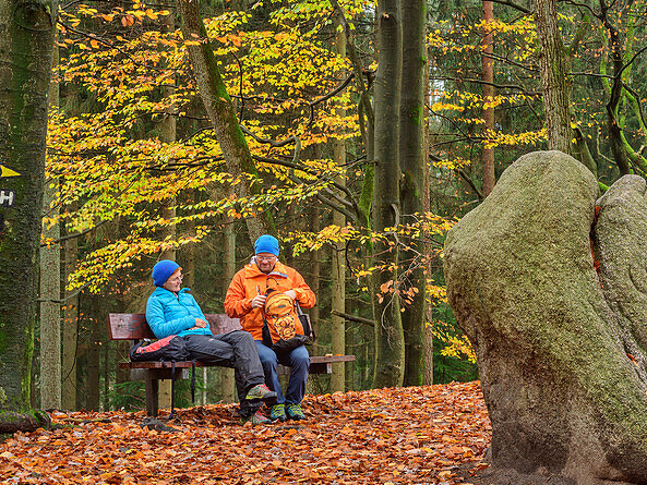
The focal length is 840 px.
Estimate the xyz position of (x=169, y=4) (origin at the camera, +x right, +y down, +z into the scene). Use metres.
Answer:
(-2.19, -3.41, 12.25)

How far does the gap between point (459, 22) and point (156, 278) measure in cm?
1122

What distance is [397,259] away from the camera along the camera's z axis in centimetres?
1038

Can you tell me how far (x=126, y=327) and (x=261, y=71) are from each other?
23.0 ft

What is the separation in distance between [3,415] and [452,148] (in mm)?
12714

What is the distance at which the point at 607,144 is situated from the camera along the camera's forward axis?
60.0 ft

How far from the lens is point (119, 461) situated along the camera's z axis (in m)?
5.86

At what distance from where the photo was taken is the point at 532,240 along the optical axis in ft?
16.3

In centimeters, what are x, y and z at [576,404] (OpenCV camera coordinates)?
(145, 93, 477)

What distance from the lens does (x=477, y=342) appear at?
5.40 m

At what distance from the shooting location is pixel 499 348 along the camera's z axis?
520cm

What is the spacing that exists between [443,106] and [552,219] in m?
9.64

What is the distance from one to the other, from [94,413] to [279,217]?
1011 cm

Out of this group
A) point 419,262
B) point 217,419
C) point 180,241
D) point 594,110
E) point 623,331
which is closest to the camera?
point 623,331

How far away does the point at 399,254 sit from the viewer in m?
10.7

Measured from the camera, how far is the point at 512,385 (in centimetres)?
520

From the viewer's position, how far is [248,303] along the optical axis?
295 inches

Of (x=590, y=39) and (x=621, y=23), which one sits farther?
(x=590, y=39)

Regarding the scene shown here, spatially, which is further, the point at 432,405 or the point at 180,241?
the point at 180,241

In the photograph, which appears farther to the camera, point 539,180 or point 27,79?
point 27,79

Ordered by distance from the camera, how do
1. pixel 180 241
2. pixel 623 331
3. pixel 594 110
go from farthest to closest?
pixel 594 110 → pixel 180 241 → pixel 623 331

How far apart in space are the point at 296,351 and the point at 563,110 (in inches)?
129

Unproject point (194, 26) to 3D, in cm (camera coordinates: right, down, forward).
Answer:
(-144, -244, 963)
